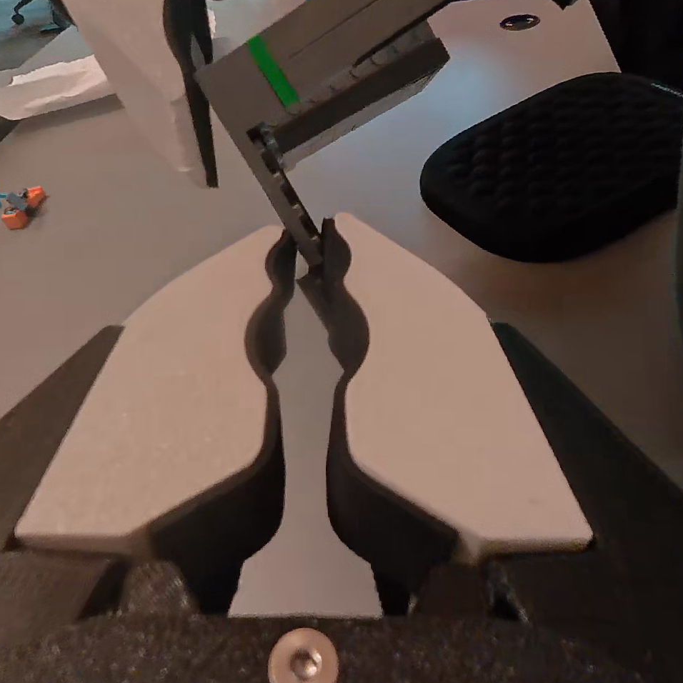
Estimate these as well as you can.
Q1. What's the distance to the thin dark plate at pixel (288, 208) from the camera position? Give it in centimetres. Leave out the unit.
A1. 12.1

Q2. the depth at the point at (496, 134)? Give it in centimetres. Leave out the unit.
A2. 36.4

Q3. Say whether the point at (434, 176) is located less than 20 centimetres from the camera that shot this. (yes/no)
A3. No

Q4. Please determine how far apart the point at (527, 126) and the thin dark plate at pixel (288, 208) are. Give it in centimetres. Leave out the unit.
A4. 30.1

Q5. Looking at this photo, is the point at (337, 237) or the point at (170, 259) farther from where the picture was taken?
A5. point at (170, 259)

